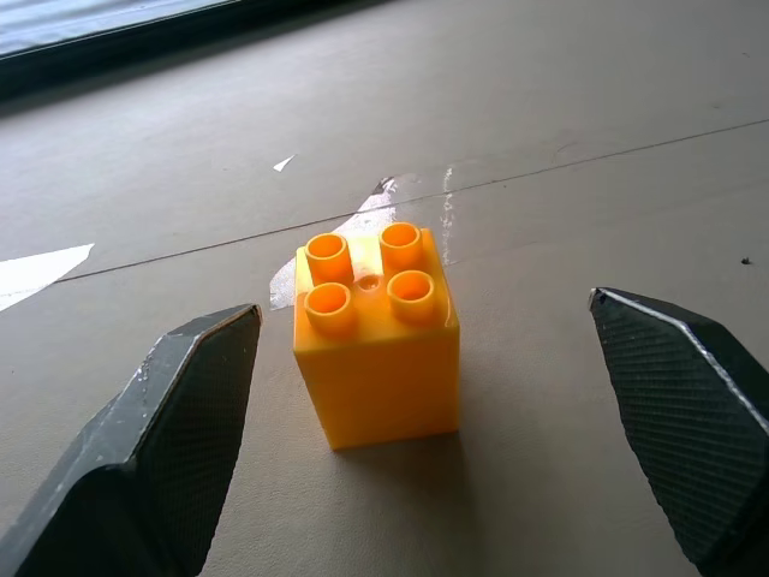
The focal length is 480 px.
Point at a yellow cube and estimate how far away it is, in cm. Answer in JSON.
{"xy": [375, 315], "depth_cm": 9.4}
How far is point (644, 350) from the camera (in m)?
0.081
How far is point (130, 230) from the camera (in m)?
0.193
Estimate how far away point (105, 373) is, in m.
0.137
